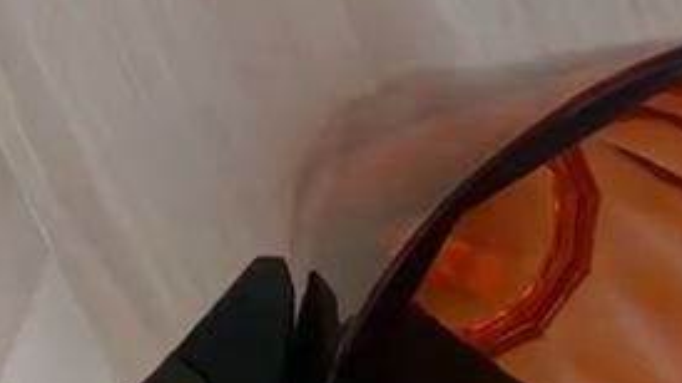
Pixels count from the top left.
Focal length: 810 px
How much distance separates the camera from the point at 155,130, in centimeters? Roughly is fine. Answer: It's about 20 centimeters away.
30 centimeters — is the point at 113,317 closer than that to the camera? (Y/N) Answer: Y
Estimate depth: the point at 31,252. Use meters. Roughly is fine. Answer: Close to 0.23 meters.
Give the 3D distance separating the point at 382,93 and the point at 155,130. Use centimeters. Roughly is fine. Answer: approx 6 centimeters
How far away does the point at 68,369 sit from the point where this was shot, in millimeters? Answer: The camera is 232 millimeters from the point at 68,369.
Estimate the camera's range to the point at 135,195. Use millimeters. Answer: Its depth is about 195 millimeters.
